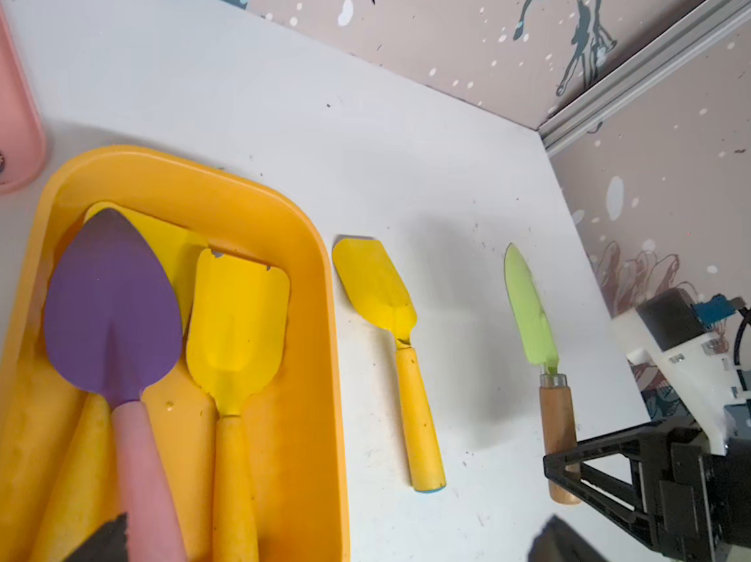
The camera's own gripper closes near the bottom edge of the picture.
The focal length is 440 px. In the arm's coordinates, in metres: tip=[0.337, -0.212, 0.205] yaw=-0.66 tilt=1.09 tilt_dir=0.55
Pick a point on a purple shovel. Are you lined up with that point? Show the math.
Purple shovel: at (114, 304)
Spot straight below the gripper: (162, 543)
Gap right in the picture ≈ -0.039 m
Gap up in the picture ≈ 0.111 m
Picture right, in the arm's axes = (cos(yaw), sin(yaw)) = (cos(-0.66), sin(-0.66)) = (0.790, -0.613)
Picture up, in the arm's axes = (-sin(yaw), cos(yaw)) = (0.613, 0.790)
Move = gap right × picture right + gap up × picture up = -0.039 × (0.790, -0.613) + 0.111 × (0.613, 0.790) = (0.037, 0.112) m
New position = tip + move = (0.337, -0.212) + (0.037, 0.112) = (0.374, -0.100) m
Distance to move = √(0.037² + 0.112²) = 0.118 m
Lined up (within 0.02 m)? 0.118 ≥ 0.02, so no
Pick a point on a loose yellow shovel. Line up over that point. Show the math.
Loose yellow shovel: at (377, 286)
Spot straight below the gripper: (162, 543)
Gap right in the picture ≈ 0.147 m
Gap up in the picture ≈ 0.176 m
Picture right, in the arm's axes = (cos(yaw), sin(yaw)) = (cos(-0.66), sin(-0.66)) = (0.790, -0.613)
Picture up, in the arm's axes = (-sin(yaw), cos(yaw)) = (0.613, 0.790)
Move = gap right × picture right + gap up × picture up = 0.147 × (0.790, -0.613) + 0.176 × (0.613, 0.790) = (0.224, 0.049) m
New position = tip + move = (0.337, -0.212) + (0.224, 0.049) = (0.561, -0.163) m
Distance to move = √(0.224² + 0.049²) = 0.229 m
Lined up before moving (within 0.02 m)? 0.229 ≥ 0.02, so no
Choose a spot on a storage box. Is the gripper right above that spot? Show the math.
Storage box: at (326, 393)
Spot straight below the gripper: (162, 543)
Gap right in the picture ≈ 0.081 m
Gap up in the picture ≈ 0.075 m
Picture right, in the arm's axes = (cos(yaw), sin(yaw)) = (cos(-0.66), sin(-0.66)) = (0.790, -0.613)
Picture up, in the arm's axes = (-sin(yaw), cos(yaw)) = (0.613, 0.790)
Move = gap right × picture right + gap up × picture up = 0.081 × (0.790, -0.613) + 0.075 × (0.613, 0.790) = (0.110, 0.010) m
New position = tip + move = (0.337, -0.212) + (0.110, 0.010) = (0.447, -0.202) m
Distance to move = √(0.110² + 0.010²) = 0.110 m
Lined up (within 0.02 m)? 0.110 ≥ 0.02, so no
